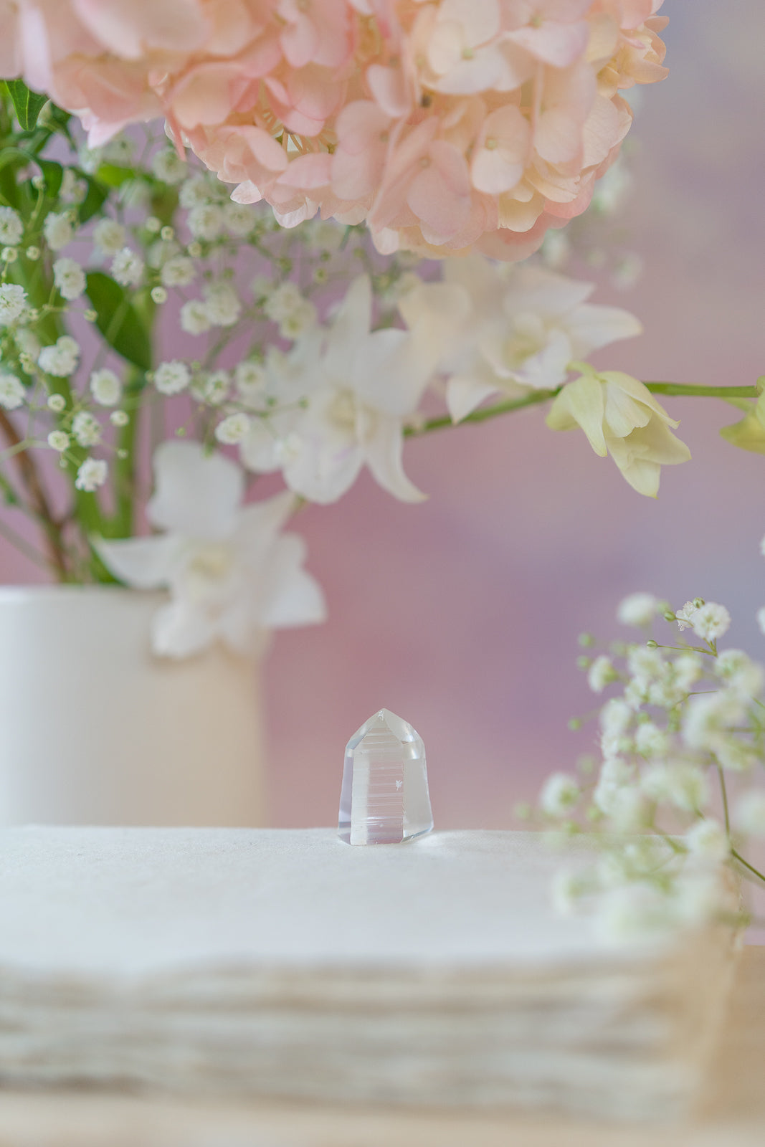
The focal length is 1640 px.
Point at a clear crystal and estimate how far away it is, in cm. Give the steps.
Pixel: (384, 783)
Edges: (381, 843), (389, 711)
Apparent span = √((389 − 381)² + (843 − 711)²) = 132 px
Real span ≈ 3.1 cm
Depth = focal length × real span ÷ apparent span = 1640 × 3.1 ÷ 132 = 38.5 cm
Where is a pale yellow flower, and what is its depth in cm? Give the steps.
Pixel: (621, 424)
Edges: (568, 383), (672, 464)
Apparent span = √((672 − 568)² + (464 − 383)²) = 132 px
Real span ≈ 3.2 cm
Depth = focal length × real span ÷ apparent span = 1640 × 3.2 ÷ 132 = 39.8 cm
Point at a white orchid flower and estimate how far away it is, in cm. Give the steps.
Pixel: (516, 328)
Edges: (413, 326), (636, 319)
Apparent span = √((636 − 413)² + (326 − 319)²) = 223 px
Real span ≈ 6.1 cm
Depth = focal length × real span ÷ apparent span = 1640 × 6.1 ÷ 223 = 44.9 cm
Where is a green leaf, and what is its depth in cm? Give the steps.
Pixel: (118, 320)
Edges: (91, 271), (147, 370)
Apparent span = √((147 − 91)² + (370 − 271)²) = 114 px
Real span ≈ 3.4 cm
Depth = focal length × real span ÷ apparent span = 1640 × 3.4 ÷ 114 = 48.9 cm
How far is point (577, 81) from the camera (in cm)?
35.5
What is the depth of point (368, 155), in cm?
36.1
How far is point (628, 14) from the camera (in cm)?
36.4
